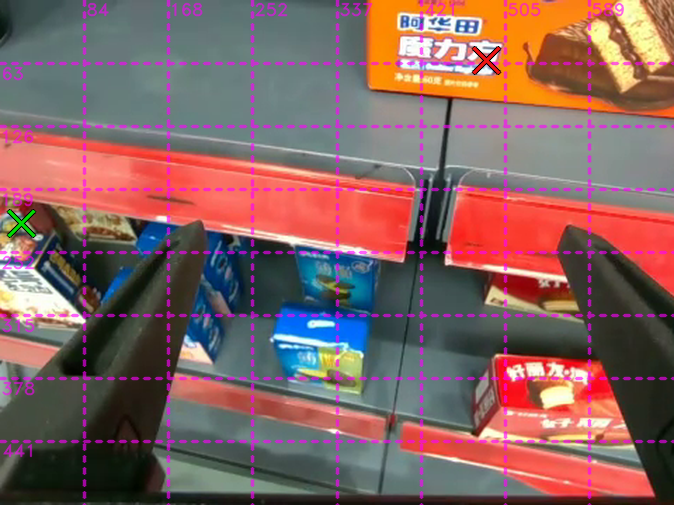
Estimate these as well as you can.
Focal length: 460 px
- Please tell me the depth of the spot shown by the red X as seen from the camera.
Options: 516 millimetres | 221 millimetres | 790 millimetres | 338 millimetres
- 221 millimetres
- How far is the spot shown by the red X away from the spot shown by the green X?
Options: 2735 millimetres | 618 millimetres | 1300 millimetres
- 618 millimetres
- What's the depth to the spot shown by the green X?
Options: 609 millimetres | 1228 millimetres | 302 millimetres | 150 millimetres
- 609 millimetres
